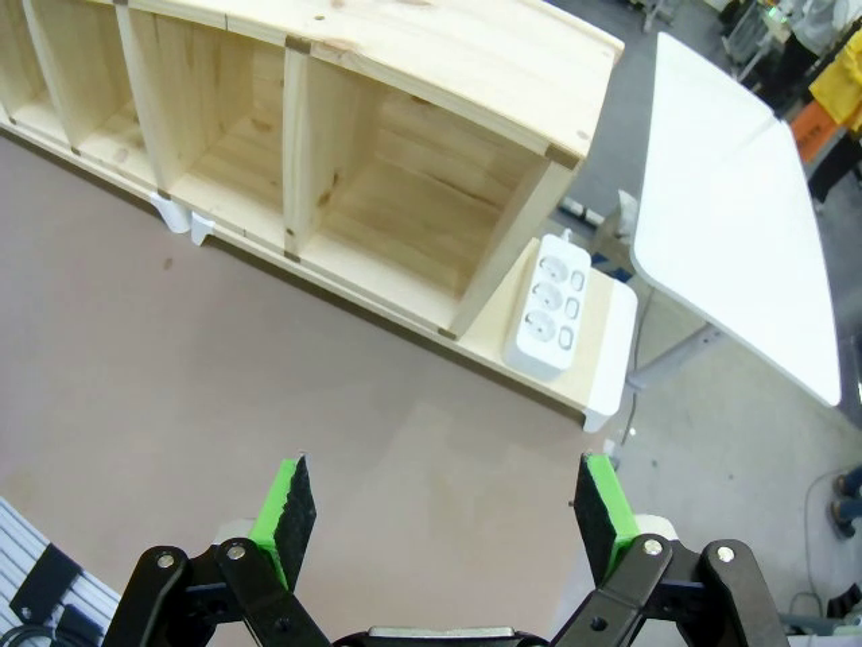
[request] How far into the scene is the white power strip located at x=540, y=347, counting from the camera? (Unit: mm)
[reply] The white power strip located at x=540, y=347 sits about 514 mm away.
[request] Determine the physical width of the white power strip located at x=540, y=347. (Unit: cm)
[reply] That'd be about 7.6 cm.
